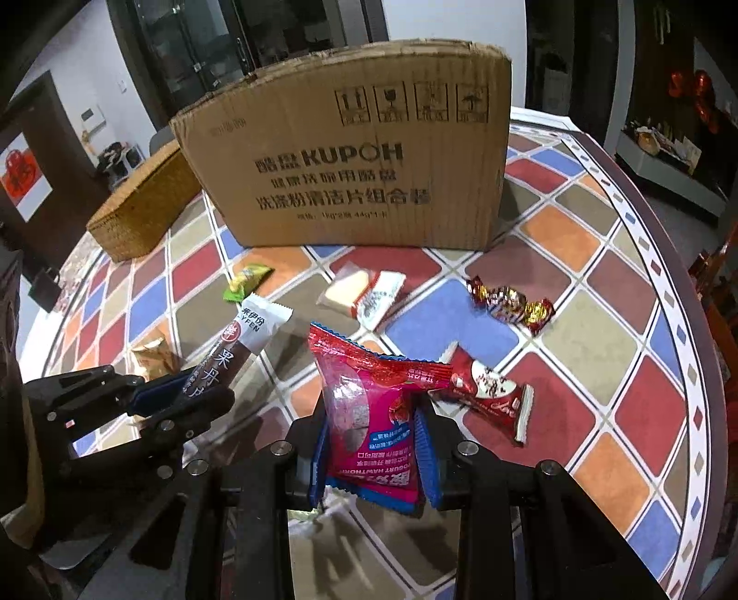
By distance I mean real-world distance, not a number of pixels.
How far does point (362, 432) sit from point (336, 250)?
0.17 m

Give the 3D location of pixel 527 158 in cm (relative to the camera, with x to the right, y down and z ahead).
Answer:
(19.8, -20.5, 28.4)

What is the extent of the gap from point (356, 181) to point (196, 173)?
0.440ft

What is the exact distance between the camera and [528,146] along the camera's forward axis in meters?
0.30

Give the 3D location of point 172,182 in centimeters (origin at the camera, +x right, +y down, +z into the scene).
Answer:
(-30.8, -20.7, 31.8)

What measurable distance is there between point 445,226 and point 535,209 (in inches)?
4.62

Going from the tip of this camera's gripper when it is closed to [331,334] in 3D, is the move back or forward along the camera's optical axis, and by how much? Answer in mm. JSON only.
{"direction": "back", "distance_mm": 25}

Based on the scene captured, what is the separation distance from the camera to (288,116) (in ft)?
0.43

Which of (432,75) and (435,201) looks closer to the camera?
(432,75)

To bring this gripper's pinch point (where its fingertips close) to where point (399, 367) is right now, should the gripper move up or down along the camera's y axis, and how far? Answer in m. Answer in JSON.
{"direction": "up", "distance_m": 0.020}

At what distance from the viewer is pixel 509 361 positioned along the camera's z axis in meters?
0.16

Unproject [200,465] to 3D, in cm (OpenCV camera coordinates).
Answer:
(-4.9, 4.2, 6.2)

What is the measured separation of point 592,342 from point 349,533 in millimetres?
193

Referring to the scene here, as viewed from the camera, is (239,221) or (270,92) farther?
(239,221)

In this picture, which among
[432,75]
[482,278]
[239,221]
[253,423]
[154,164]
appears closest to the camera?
[432,75]

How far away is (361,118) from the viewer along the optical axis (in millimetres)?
129

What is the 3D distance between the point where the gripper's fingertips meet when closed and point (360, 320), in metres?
0.07

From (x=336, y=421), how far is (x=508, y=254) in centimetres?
18.4

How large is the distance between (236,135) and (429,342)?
7.38 inches

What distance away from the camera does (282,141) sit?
0.15 m

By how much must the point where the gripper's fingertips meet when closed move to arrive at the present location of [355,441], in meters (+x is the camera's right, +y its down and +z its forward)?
(-0.007, 0.006, -0.037)

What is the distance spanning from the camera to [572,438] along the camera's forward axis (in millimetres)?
125

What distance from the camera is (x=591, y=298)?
170mm

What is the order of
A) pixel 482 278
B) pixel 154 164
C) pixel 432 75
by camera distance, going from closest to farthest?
pixel 432 75 → pixel 482 278 → pixel 154 164

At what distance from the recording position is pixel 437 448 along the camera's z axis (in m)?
0.07

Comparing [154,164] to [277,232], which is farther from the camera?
[154,164]

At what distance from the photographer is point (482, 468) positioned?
0.07m
